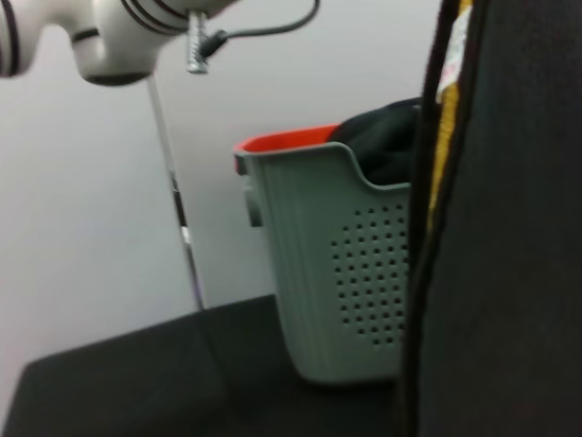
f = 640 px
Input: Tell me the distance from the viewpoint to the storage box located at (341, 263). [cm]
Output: That's 47.6 centimetres.
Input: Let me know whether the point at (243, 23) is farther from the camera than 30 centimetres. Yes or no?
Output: Yes.
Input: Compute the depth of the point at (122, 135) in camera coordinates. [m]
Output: That's 0.725 metres.
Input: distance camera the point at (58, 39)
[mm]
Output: Somewhere near 700 millimetres.
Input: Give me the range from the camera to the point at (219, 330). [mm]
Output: Roughly 687 millimetres.
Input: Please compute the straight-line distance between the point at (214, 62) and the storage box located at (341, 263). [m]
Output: Around 0.357 metres, point to point.
